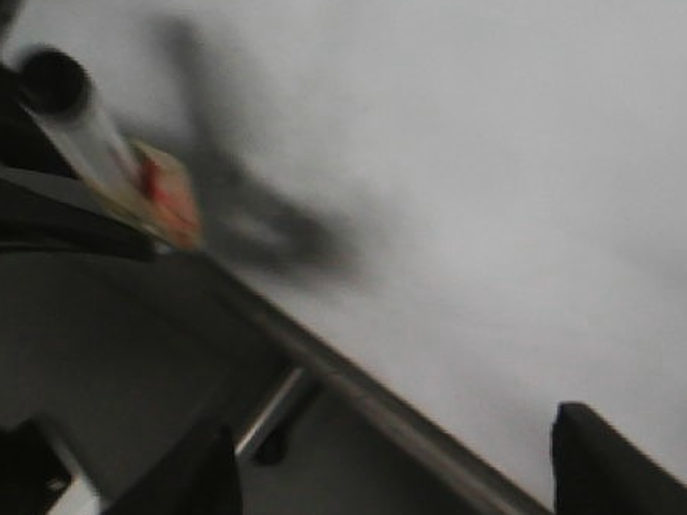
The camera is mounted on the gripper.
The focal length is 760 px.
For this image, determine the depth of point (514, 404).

It's 239 mm away.

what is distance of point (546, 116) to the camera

The depth is 193 mm.

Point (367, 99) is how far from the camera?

Roughly 252 mm from the viewpoint.

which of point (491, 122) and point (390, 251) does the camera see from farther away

Probably point (390, 251).

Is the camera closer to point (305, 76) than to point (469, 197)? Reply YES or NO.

NO.

